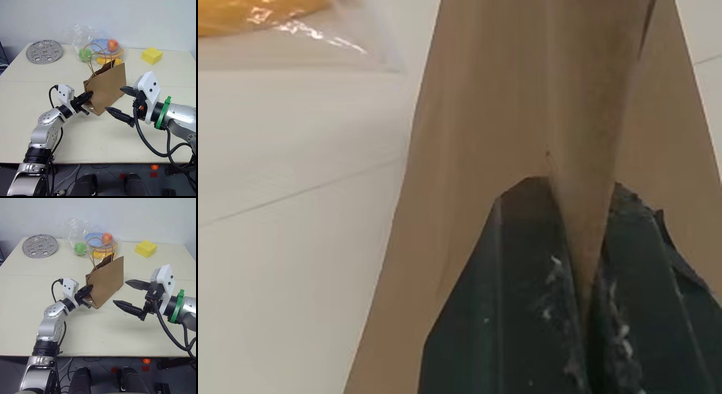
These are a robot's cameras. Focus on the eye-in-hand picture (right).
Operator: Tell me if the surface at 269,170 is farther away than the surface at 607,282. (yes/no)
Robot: Yes.
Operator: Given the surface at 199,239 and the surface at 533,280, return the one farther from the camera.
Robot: surface at 199,239
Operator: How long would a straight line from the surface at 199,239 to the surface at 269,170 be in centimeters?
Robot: 4.6
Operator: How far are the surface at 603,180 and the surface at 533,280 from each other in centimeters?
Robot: 1.4
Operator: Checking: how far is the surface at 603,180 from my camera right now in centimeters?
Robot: 7.2
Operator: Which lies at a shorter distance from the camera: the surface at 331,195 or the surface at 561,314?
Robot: surface at 561,314
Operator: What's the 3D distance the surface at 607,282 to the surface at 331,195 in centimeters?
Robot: 21.8
